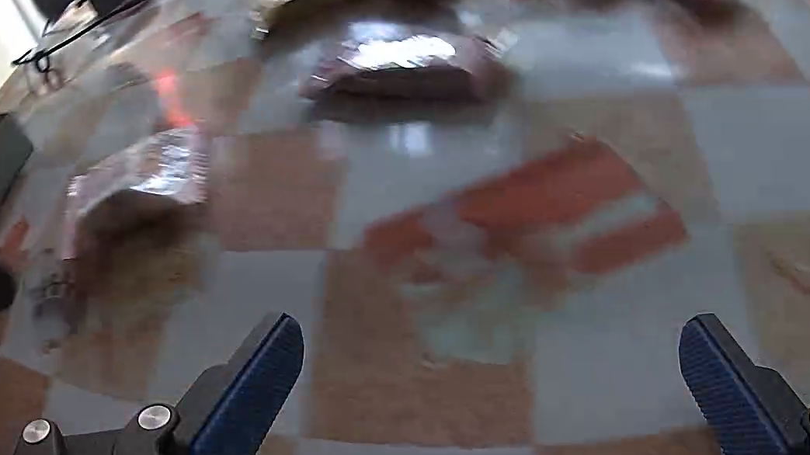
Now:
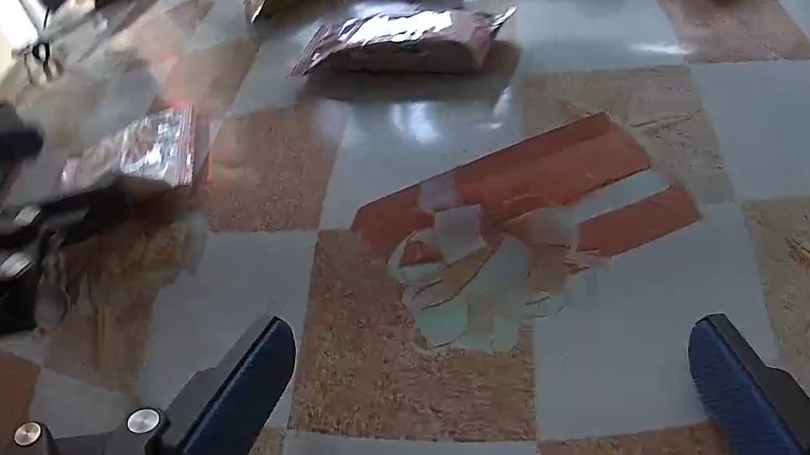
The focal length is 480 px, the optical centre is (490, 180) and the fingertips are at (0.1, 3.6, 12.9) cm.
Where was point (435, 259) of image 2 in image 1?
[438, 277]
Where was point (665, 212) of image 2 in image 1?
[655, 231]
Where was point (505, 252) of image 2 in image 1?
[505, 270]
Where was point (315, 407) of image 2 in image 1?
[326, 416]
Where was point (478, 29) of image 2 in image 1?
[480, 56]
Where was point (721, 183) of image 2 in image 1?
[709, 204]
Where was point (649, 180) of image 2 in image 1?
[640, 201]
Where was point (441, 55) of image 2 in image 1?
[445, 81]
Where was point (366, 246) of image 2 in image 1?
[372, 264]
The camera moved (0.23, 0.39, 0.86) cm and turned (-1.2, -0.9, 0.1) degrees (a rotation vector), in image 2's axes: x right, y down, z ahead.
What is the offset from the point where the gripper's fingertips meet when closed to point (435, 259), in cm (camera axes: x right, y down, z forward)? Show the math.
Match in image 1: (438, 277)
Lens distortion: too large to triangulate
Depth by eye ≈ 13.5 cm
Right of the camera = (x − centre x) × depth ÷ focal length = (435 − 490) × 13.5 ÷ 480 = -1.5 cm
Down from the camera = (y − centre y) × depth ÷ focal length = (259 − 180) × 13.5 ÷ 480 = 2.2 cm
From the fingertips = (right, down, depth) − fingertips = (-1.5, 2.2, 13.5) − (0.1, 3.6, 12.9) = (-1.6, -1.4, 0.6) cm
Would the fingertips close on that exact spot? maybe
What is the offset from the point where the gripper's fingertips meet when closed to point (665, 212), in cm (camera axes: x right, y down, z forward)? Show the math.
Match in image 1: (655, 231)
Lens distortion: too large to triangulate
Depth by eye ≈ 13.4 cm
Right of the camera ≈ 5.1 cm
Down from the camera ≈ 0.9 cm
From the fingertips = (right, down, depth) − fingertips = (5.1, 0.9, 13.4) − (0.1, 3.6, 12.9) = (5.0, -2.7, 0.5) cm
Would the fingertips close on that exact spot? no
